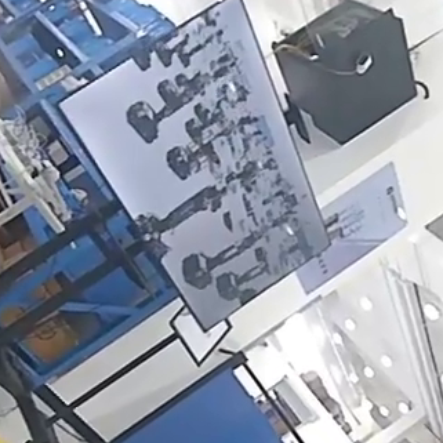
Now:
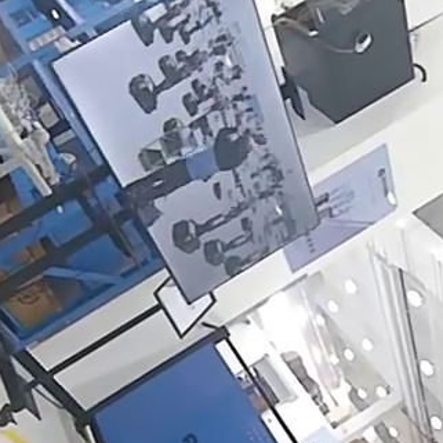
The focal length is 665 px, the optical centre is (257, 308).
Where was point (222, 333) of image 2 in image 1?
[240, 358]
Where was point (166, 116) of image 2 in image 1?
[169, 144]
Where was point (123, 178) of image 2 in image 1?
[133, 211]
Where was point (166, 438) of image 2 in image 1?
out of view
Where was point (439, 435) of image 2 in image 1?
out of view
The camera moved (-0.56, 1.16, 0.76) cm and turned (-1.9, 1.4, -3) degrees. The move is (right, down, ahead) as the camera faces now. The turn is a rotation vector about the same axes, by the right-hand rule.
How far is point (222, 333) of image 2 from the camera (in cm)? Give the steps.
Same point in image 1: (240, 358)
Lens distortion: small
With the camera's turn undone = (240, 358) rotated by (1.9, -1.4, 3) degrees = (222, 335)
Parallax in y = 335 - 333 = 2 px, too small to triangulate
Estimated depth ~ 438.7 cm
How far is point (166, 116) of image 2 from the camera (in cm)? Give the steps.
Same point in image 1: (169, 144)
Lens distortion: small
With the camera's turn undone = (169, 144) rotated by (1.9, -1.4, 3) degrees = (161, 115)
Parallax in x = 161 - 166 = -5 px, too small to triangulate
Estimated depth ~ 274.7 cm
